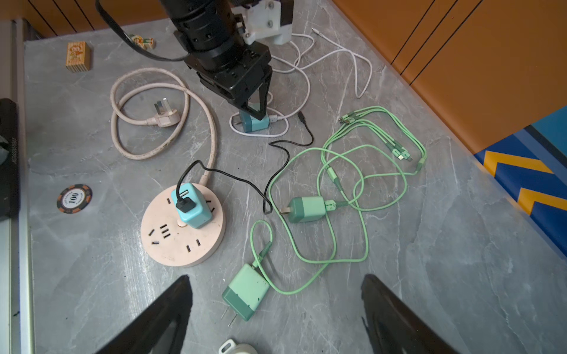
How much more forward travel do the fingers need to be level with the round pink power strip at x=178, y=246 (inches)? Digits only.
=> 4.6
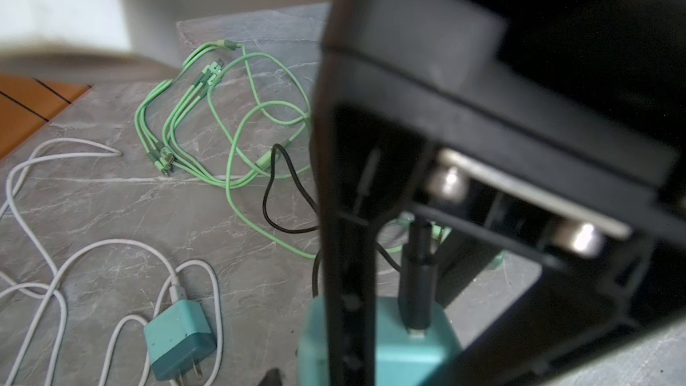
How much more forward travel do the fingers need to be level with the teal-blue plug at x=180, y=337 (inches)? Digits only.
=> 4.1
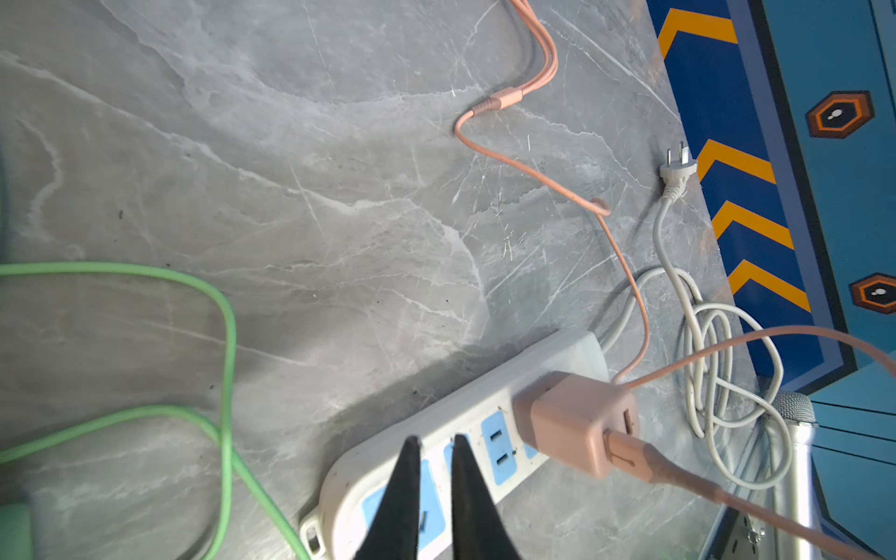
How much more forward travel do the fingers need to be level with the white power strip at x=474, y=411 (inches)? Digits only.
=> 2.1
